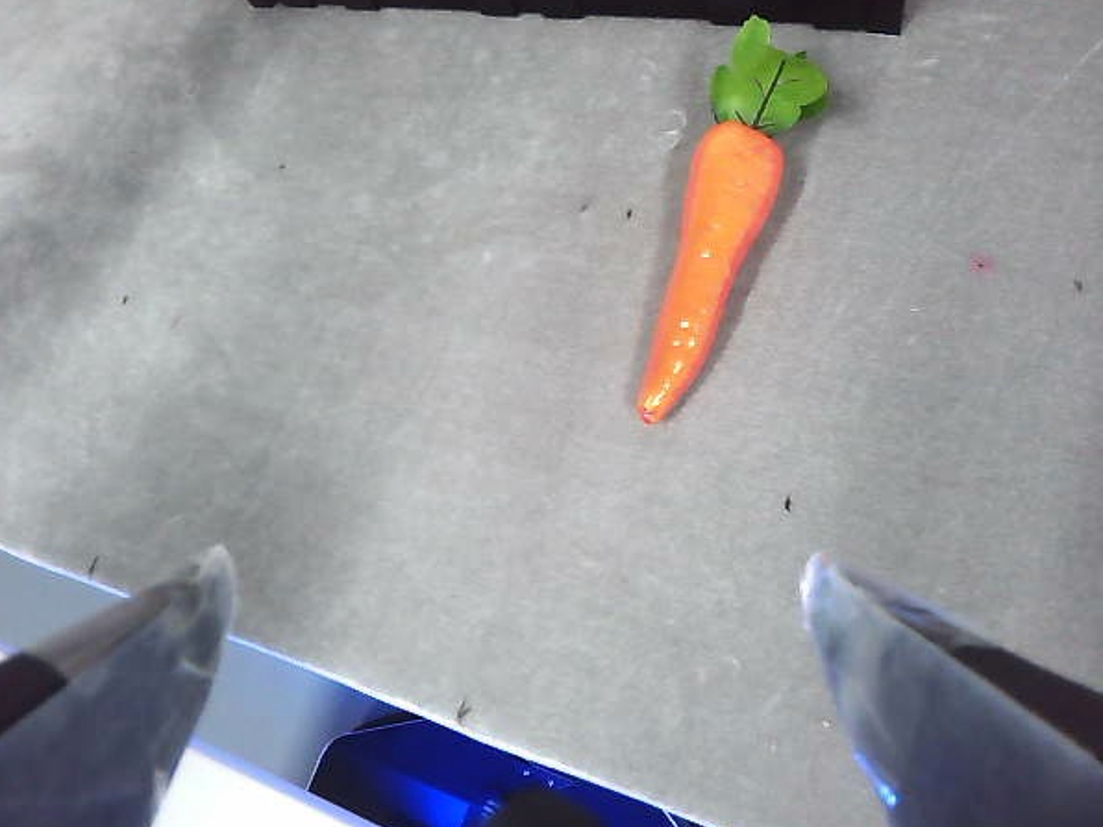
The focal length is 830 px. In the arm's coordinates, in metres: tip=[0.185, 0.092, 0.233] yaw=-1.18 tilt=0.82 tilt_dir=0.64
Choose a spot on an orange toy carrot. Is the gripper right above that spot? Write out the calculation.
Orange toy carrot: pixel (767, 87)
Spot straight below the gripper: (666, 706)
Offset right in the picture ≈ 0.066 m
Offset up in the picture ≈ 0.251 m
Picture right, in the arm's axes = (cos(yaw), sin(yaw)) = (cos(-1.18), sin(-1.18)) = (0.381, -0.925)
Picture up, in the arm's axes = (-sin(yaw), cos(yaw)) = (0.925, 0.381)
Move = offset right × picture right + offset up × picture up = 0.066 × (0.381, -0.925) + 0.251 × (0.925, 0.381) = (0.257, 0.035) m
New position = tip + move = (0.185, 0.092) + (0.257, 0.035) = (0.442, 0.127) m
Length of the move = √(0.257² + 0.035²) = 0.259 m
Lined up (within 0.02 m)? 0.259 ≥ 0.02, so no
